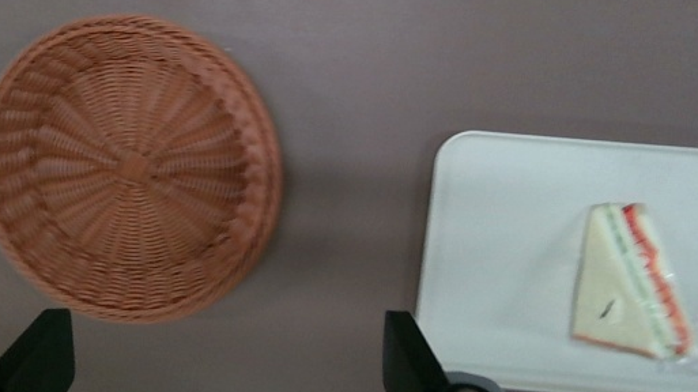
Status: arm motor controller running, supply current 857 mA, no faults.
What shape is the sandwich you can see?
The sandwich is a triangular wedge.
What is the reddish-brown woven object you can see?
It is a wicker basket.
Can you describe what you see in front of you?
I see a grey-brown surface with an empty round wicker basket on the left and a white tray on the right. A wedge-shaped sandwich in clear wrapping lies on the tray. The dark fingers of my gripper show at the bottom edge.
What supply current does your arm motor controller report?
857 mA
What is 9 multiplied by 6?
54
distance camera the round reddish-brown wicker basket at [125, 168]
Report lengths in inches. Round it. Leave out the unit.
21
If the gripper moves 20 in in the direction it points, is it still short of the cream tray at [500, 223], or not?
no
